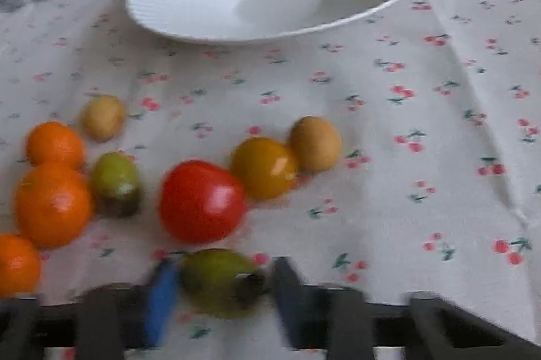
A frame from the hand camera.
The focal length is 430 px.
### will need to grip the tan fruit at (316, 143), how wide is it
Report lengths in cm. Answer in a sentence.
The width of the tan fruit at (316, 143) is 2.3 centimetres.

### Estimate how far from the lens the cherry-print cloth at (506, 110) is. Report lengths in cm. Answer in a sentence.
The camera is separated from the cherry-print cloth at (506, 110) by 20.3 centimetres.

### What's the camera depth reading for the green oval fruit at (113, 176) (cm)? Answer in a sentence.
The green oval fruit at (113, 176) lies at roughly 20.6 centimetres from the camera.

